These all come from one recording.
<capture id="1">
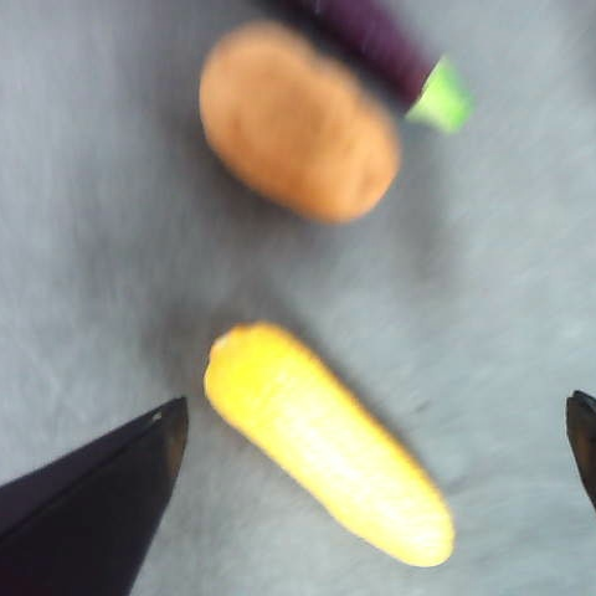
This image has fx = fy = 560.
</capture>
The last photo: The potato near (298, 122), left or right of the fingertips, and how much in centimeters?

3.5 centimetres to the left.

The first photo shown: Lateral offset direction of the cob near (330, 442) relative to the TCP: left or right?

From what I can see, left.

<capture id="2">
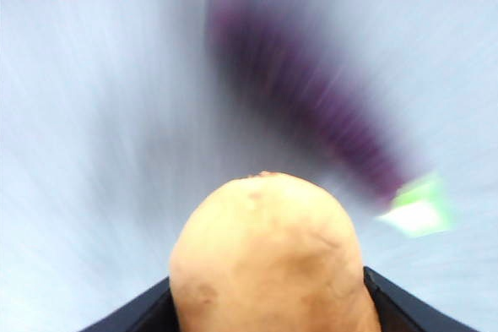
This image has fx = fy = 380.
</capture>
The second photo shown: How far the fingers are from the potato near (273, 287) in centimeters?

My estimate: 4.1 centimetres.

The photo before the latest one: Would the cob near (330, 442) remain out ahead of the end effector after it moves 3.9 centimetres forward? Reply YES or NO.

YES

